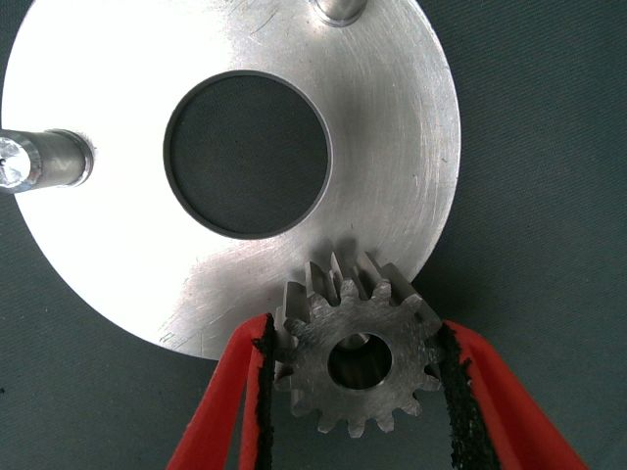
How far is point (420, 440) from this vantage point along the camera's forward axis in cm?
15.5

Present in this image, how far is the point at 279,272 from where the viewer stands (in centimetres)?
12.2

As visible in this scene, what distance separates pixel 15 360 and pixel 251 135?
10.7cm

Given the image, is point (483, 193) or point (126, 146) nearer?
point (126, 146)

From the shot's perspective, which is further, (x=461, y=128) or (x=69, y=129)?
(x=461, y=128)

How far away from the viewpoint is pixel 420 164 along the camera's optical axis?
11.9 centimetres

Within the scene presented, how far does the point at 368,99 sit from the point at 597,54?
0.272ft

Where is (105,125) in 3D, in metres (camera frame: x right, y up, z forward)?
(-0.059, 0.031, 0.104)

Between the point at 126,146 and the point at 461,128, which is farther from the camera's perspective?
the point at 461,128

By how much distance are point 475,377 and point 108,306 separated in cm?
10.6

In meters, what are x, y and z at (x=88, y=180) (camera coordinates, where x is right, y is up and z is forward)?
(-0.065, 0.016, 0.106)

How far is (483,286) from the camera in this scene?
14.2 cm

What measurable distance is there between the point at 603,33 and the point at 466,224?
0.253 feet

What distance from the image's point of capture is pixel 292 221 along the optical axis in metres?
0.123

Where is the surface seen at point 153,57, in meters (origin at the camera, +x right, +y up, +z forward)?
(-0.045, 0.049, 0.102)

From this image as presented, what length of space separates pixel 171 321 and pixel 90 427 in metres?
0.053

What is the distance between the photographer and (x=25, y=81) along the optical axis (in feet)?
0.324

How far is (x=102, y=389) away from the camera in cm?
13.0

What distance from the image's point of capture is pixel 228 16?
103 mm

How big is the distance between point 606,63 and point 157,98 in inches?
5.76

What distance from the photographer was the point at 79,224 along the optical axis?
4.30 inches
